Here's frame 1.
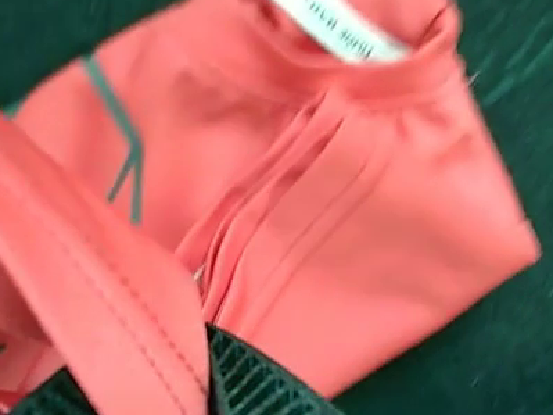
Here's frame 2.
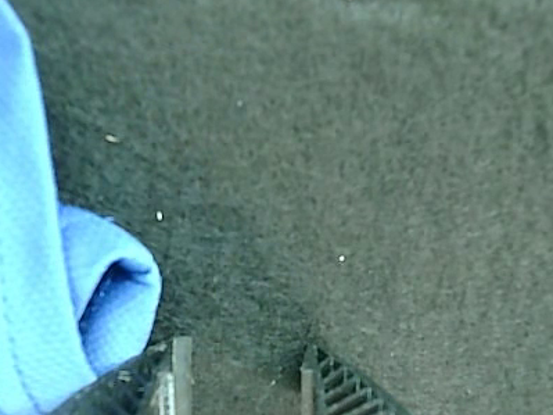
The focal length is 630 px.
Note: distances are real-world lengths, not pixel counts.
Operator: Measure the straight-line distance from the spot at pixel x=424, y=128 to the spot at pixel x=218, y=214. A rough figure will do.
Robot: 2 inches
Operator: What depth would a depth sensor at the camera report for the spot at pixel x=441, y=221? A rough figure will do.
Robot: 6 inches
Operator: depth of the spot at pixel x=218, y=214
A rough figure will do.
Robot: 6 inches
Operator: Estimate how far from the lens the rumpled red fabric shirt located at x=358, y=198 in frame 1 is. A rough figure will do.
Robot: 7 inches
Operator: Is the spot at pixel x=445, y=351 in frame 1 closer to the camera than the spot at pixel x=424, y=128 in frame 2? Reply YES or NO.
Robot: NO
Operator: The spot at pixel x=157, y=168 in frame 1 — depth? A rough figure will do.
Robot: 7 inches
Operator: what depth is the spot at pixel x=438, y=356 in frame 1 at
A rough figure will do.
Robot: 8 inches
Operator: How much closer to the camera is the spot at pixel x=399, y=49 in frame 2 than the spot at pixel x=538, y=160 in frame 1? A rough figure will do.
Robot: 3 inches
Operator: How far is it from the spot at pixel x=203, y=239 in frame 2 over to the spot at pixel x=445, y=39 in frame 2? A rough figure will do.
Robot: 3 inches
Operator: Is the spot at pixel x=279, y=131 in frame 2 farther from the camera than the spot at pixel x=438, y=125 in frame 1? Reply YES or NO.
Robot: NO
